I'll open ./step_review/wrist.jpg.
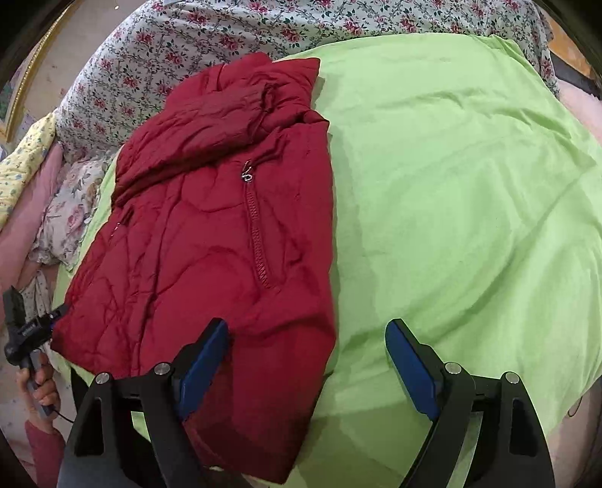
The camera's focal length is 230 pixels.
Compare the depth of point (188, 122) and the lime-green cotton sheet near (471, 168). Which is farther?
Point (188, 122)
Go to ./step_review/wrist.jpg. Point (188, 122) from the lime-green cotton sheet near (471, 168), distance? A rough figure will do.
About 38 centimeters
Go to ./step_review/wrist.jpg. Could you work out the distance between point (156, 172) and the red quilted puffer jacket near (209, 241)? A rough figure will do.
About 21 centimeters
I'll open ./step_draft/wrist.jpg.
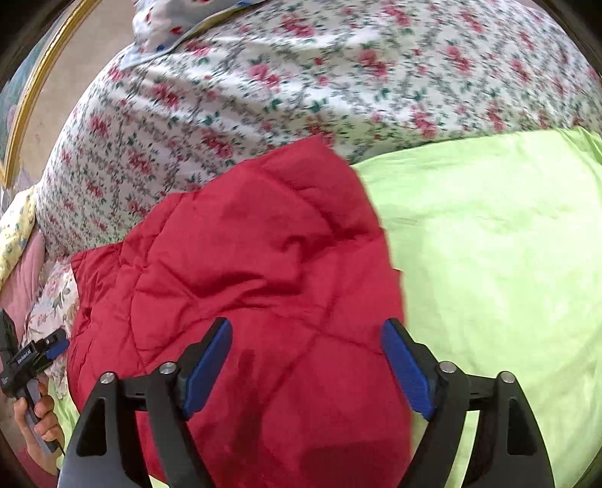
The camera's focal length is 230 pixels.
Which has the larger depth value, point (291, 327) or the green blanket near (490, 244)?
The green blanket near (490, 244)
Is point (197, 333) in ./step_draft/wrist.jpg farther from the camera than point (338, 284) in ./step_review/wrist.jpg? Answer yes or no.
No
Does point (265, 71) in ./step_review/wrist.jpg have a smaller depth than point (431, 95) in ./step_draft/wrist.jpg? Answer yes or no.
No
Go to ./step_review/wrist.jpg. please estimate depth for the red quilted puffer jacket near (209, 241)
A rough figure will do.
About 21 centimeters
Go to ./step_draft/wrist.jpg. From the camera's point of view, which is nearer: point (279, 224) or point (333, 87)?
Point (279, 224)
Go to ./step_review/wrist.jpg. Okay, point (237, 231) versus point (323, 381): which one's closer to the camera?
Point (323, 381)
